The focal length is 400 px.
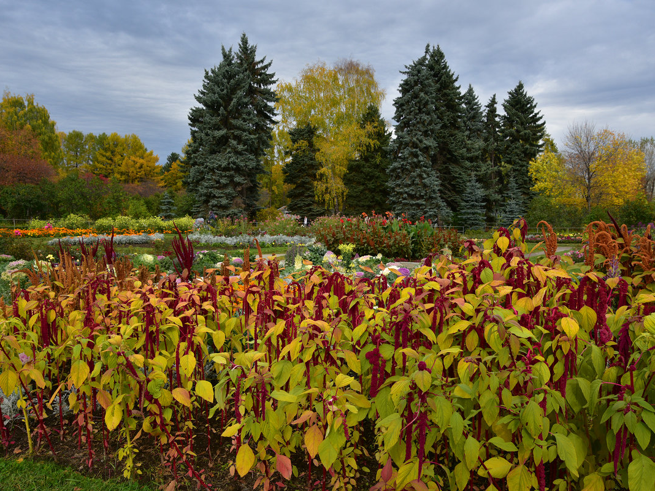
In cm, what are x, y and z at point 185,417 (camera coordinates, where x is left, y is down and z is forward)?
(66, 79, 183)

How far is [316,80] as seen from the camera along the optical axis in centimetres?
2621

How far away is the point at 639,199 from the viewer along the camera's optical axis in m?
19.2

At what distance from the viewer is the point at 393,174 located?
2443 cm

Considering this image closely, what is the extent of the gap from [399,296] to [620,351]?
0.80 metres

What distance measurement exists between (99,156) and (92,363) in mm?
48457

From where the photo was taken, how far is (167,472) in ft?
5.87

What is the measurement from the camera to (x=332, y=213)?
26.2 metres

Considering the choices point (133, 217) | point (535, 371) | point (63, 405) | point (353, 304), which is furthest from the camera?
point (133, 217)

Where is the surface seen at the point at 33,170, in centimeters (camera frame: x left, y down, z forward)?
(1738, -443, 2318)

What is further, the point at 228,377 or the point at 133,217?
the point at 133,217

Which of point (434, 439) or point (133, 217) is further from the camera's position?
point (133, 217)

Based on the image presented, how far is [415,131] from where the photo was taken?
76.9ft

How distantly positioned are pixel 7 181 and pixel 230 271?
81.0 ft

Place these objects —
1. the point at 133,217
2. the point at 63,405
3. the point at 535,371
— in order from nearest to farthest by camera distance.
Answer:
the point at 535,371, the point at 63,405, the point at 133,217

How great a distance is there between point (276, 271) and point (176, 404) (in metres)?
0.83

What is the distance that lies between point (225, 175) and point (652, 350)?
22352 mm

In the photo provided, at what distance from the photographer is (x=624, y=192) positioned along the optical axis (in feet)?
70.6

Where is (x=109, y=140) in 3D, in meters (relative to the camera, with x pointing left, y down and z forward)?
(24.51, -11.87, 44.21)

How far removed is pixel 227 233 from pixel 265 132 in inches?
473

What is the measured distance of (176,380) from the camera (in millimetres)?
1867

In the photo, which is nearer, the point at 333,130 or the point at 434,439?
the point at 434,439

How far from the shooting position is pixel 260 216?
25.1m
